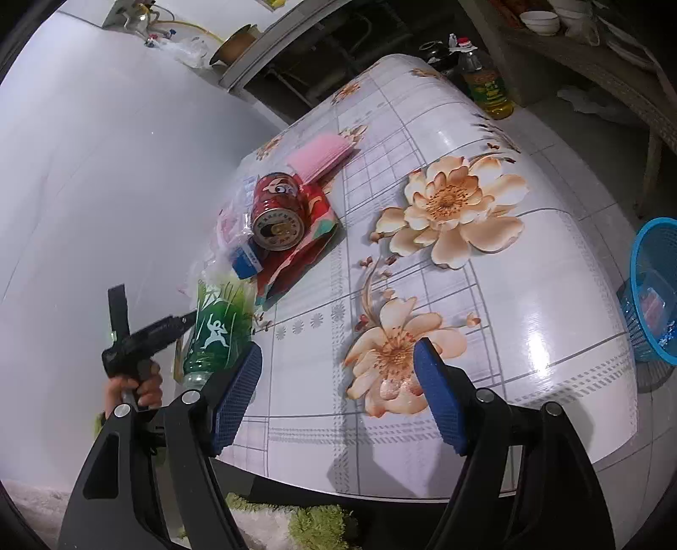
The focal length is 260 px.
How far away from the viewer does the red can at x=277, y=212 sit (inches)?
10.6 inches
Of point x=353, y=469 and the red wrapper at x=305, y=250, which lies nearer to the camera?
point x=353, y=469
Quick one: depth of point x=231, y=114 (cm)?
84.0 centimeters
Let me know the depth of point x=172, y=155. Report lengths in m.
0.569 meters
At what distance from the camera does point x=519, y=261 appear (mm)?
130 millimeters
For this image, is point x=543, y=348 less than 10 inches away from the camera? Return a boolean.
true
